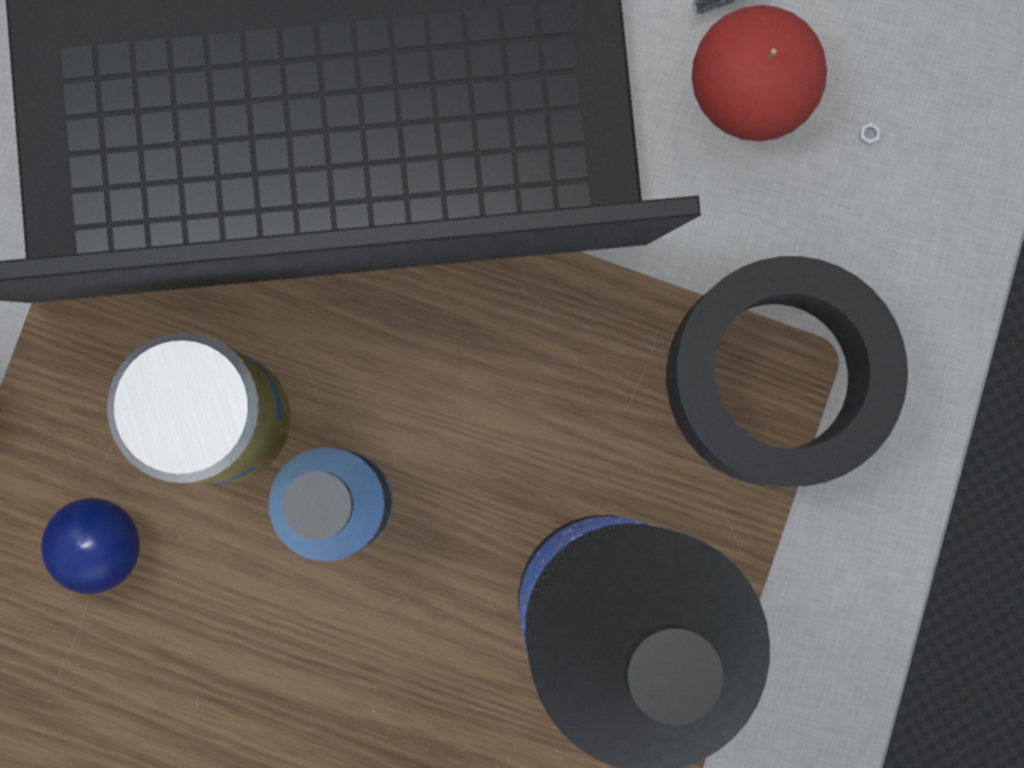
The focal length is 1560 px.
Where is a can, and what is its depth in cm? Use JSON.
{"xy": [197, 411], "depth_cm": 68.0}
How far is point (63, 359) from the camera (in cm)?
80.3
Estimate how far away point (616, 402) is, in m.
0.806
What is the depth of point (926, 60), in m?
0.821
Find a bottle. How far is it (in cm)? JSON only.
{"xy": [642, 641], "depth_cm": 49.0}
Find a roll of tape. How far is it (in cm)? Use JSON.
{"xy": [857, 341], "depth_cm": 77.3}
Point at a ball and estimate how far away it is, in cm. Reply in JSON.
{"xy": [90, 546], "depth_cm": 75.0}
